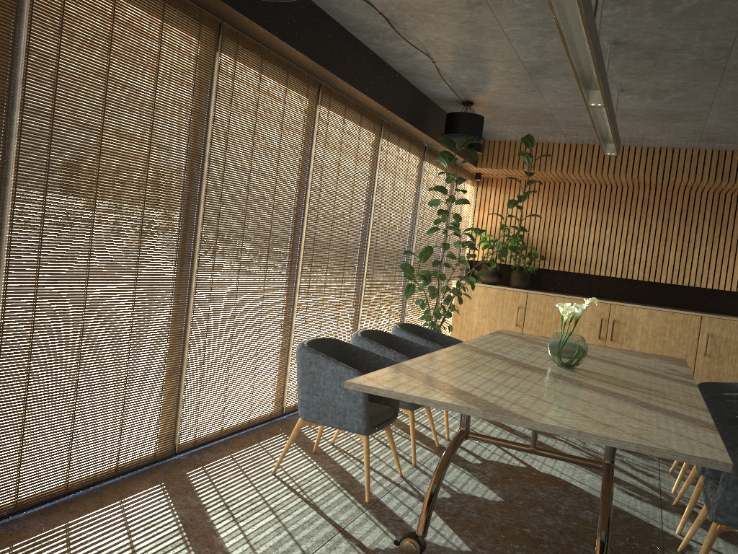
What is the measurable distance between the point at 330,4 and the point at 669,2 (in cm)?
244

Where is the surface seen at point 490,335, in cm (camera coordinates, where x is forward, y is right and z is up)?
(626, 119, -58)

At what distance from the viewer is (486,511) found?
13.9 ft

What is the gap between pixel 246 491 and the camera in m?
4.10

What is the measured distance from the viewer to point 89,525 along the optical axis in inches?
134

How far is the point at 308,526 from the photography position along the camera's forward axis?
3.71m

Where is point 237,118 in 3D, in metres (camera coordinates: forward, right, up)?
(4.69, -0.97, 1.16)

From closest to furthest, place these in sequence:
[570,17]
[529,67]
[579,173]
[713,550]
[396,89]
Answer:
[570,17] < [713,550] < [529,67] < [396,89] < [579,173]

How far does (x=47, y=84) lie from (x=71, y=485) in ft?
7.37

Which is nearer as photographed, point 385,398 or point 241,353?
point 385,398

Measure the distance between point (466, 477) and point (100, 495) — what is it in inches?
101

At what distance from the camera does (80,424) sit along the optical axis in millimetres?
3721

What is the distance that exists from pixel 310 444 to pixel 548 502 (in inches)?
74.0

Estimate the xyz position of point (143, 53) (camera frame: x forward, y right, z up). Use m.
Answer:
(3.79, -1.34, 1.32)

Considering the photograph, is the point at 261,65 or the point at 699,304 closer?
the point at 261,65

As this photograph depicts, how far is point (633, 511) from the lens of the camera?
15.0 feet

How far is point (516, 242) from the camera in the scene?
1042cm

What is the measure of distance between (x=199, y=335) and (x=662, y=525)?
3.48 meters

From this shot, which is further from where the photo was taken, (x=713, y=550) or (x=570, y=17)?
(x=713, y=550)

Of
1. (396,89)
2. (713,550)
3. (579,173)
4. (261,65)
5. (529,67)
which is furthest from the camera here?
(579,173)

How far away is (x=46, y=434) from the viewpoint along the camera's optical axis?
138 inches

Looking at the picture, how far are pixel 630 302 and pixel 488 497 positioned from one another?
6542 mm

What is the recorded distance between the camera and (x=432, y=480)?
140 inches
